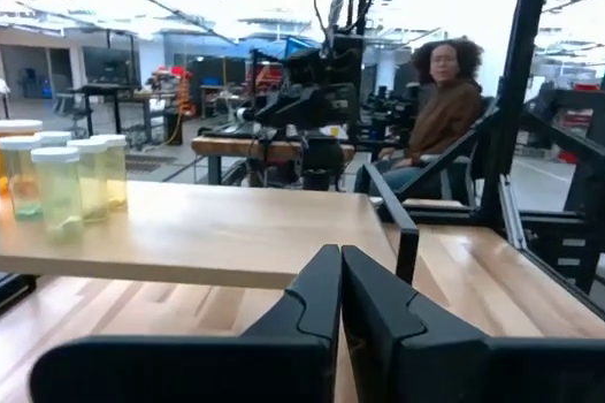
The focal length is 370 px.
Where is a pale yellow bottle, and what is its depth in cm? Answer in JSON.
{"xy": [91, 166], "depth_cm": 28.5}
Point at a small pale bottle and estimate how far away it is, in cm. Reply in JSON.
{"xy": [54, 160], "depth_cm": 24.5}
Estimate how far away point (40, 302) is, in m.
0.440
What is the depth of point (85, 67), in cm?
458.0
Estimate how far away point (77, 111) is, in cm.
465.8
